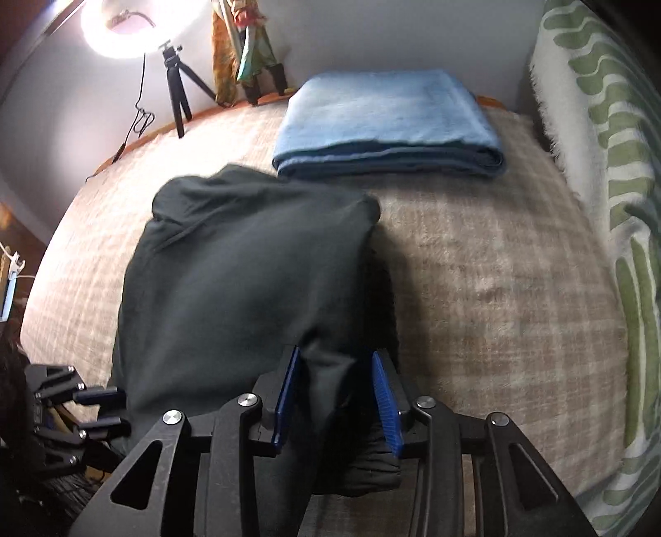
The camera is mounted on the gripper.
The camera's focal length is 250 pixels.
Could you estimate how far the folded light blue garment at pixel (393, 123) is from the camera?
0.222 m
Depth estimate for pixel (198, 297), please.
0.132 m
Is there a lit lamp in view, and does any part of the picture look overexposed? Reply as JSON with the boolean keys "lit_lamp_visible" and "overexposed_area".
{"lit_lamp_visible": true, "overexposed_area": true}
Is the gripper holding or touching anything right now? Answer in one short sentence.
The open gripper is right at the dark cloth, with some of the fabric between its jaws, but it doesn't look clamped on it.
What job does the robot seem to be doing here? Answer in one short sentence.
It seems to be folding clothes on a bed.
What is the distance between the spot at pixel (247, 281) and the folded light blue garment at pixel (393, 123), measured point to point?
0.218 m
